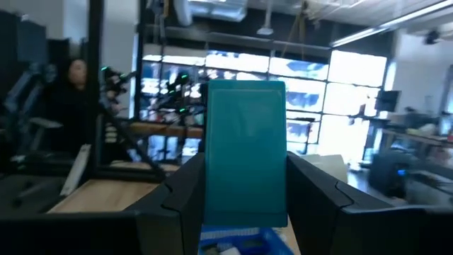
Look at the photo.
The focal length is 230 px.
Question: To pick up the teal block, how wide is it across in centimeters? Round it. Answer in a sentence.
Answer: Edge to edge, the teal block spans 3 cm.

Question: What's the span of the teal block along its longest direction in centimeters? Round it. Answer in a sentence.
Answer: The estimate for the length of the teal block is 6 cm.

